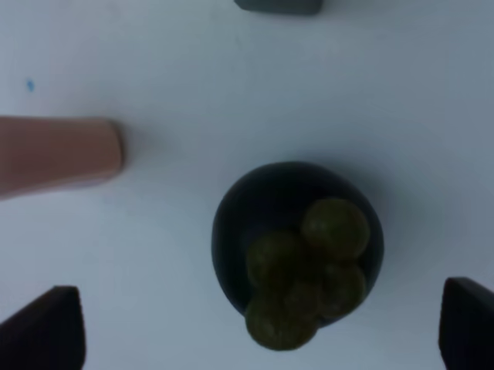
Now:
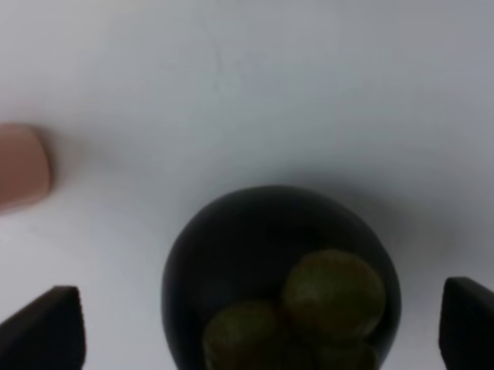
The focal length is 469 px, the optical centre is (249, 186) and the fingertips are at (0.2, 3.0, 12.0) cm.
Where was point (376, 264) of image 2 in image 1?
[365, 212]
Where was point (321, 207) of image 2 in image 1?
[323, 174]
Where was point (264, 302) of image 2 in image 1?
[287, 232]
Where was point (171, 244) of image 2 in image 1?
[218, 204]
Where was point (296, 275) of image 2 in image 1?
[309, 213]
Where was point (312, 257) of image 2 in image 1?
[320, 201]
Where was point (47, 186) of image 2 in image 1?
[119, 165]
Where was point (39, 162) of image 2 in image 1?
[116, 145]
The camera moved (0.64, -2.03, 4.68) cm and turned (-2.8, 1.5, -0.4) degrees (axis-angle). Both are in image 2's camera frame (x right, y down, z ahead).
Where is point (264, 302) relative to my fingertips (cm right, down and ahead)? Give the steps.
Same point in image 1: (287, 232)
Lens distortion: small
With the camera's turn undone = (287, 232) rotated by (2.8, -1.5, 0.4) degrees = (274, 209)
Disparity in y = 209 - 302 = -93 px
Pixels from centre = 209 - 186 = 23 px
Depth = (focal length * move down - pixels from centre * move ahead) / disparity = (469 * (-2.03) - 23 * 4.68) / (-93) = (-952.07 - 107.64) / (-93) = -1059.71 / (-93) = 11.4 cm
Right of the camera = (x - centre x) * depth / focal length = (264 - 249) * 11.4 / 469 = 0.4 cm
Down from the camera = (y - centre y) * depth / focal length = (302 - 186) * 11.4 / 469 = 2.8 cm
From the fingertips = (right, down, depth) - fingertips = (0.4, 2.8, 11.4) - (0.2, 3.0, 12.0) = (0.2, -0.2, -0.6) cm
Between the fingers? yes
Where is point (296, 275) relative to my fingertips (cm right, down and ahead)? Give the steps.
Same point in image 1: (309, 213)
Lens distortion: small
With the camera's turn undone = (309, 213) rotated by (2.8, -1.5, 0.4) degrees = (296, 190)
Disparity in y = 190 - 275 = -85 px
Pixels from centre = 190 - 186 = 4 px
Depth = (focal length * move down - pixels from centre * move ahead) / disparity = (469 * (-2.03) - 4 * 4.68) / (-85) = (-952.07 - 18.72) / (-85) = -970.79 / (-85) = 11.4 cm
Right of the camera = (x - centre x) * depth / focal length = (296 - 249) * 11.4 / 469 = 1.1 cm
Down from the camera = (y - centre y) * depth / focal length = (275 - 186) * 11.4 / 469 = 2.2 cm
From the fingertips = (right, down, depth) - fingertips = (1.1, 2.2, 11.4) - (0.2, 3.0, 12.0) = (0.9, -0.8, -0.6) cm
Between the fingers? maybe
